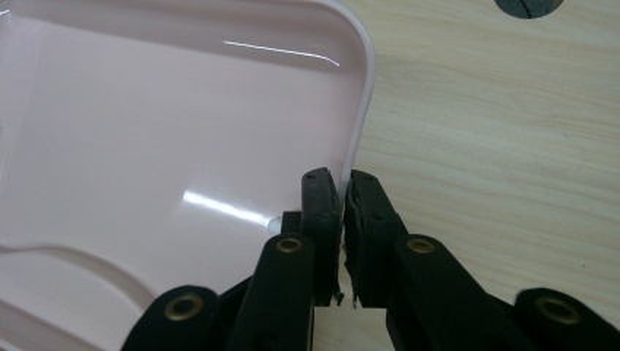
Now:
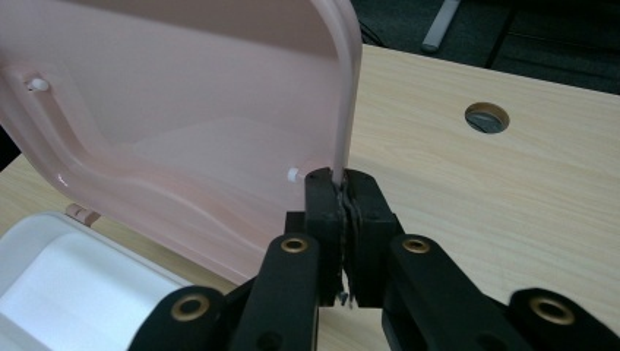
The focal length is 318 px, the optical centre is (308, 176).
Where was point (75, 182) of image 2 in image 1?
out of view
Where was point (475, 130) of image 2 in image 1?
[510, 16]
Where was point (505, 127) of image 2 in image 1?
[558, 2]
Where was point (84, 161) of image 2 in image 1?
out of view
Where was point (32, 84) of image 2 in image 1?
out of view
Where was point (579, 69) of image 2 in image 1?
out of view
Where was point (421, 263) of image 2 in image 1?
on the gripper
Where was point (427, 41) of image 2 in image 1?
out of view
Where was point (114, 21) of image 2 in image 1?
out of view
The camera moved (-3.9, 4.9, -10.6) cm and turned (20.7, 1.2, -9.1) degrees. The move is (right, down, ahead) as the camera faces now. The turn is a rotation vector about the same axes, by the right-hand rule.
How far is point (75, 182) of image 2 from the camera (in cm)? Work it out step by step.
Same point in image 1: out of view, so can't triangulate
Depth ≈ 21.2 cm
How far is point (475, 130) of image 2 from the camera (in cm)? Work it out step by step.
Same point in image 1: (510, 16)
Lens distortion: small
Without the rotation = (510, 16) rotated by (-20.7, -1.2, 9.1) degrees = (496, 172)
Shift in y = 172 − 130 = 42 px
Pixels from centre = 172 − 176 = -4 px
Depth = (focal length × move down − pixels from centre × move ahead) ÷ shift = (318 × 4.9 − (-4) × (-10.6)) ÷ 42 = (1558.2 − 42.4) ÷ 42 = 1515.8 ÷ 42 = 36.1 cm
